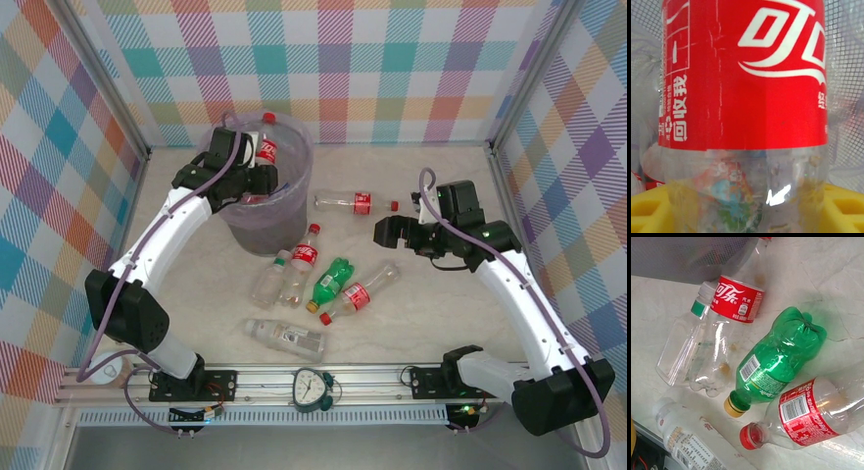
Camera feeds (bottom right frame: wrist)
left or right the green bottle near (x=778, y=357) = right
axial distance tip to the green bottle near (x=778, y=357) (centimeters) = 17.6
